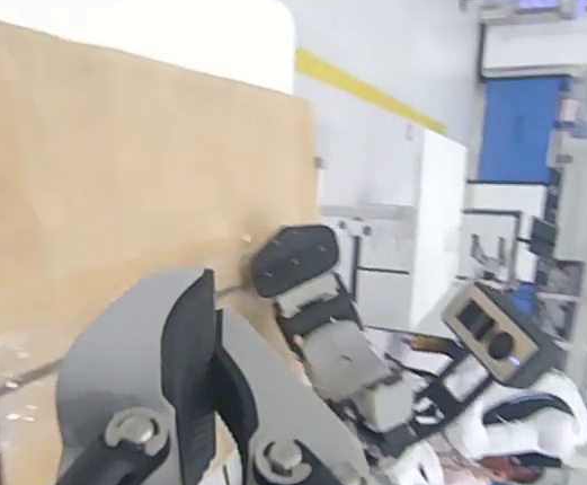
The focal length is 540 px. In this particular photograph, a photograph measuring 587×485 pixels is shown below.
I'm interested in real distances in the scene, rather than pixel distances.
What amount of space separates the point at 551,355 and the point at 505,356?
0.024m

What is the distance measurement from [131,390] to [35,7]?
36.9cm

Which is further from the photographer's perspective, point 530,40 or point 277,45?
point 530,40

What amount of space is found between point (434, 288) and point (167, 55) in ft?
5.358

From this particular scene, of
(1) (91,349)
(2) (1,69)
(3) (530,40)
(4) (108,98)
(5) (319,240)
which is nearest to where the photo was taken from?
(1) (91,349)

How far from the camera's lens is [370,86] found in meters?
3.362

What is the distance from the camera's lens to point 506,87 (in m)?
6.497

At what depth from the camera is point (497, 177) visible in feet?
21.856

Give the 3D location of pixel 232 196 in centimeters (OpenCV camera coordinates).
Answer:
(-3.4, -2.6, 31.1)

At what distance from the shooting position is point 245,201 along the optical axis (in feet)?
1.070

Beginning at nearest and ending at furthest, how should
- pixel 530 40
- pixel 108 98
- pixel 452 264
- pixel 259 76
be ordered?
pixel 108 98
pixel 259 76
pixel 452 264
pixel 530 40

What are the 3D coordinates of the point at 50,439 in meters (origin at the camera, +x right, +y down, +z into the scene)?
(-0.094, 0.076, 0.192)

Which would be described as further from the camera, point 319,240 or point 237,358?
point 319,240

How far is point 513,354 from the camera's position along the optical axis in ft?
1.081

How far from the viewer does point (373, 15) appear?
3.259 m

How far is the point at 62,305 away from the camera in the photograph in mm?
193

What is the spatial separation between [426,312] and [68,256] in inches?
71.80

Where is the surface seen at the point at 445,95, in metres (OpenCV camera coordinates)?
(1.338, -1.300, 5.287)

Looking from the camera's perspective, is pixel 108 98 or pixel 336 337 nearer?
pixel 108 98

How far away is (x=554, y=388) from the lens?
1.933m

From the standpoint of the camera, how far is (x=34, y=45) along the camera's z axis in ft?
0.608

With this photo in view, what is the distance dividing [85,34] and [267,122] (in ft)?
0.583

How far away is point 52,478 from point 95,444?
0.471 feet
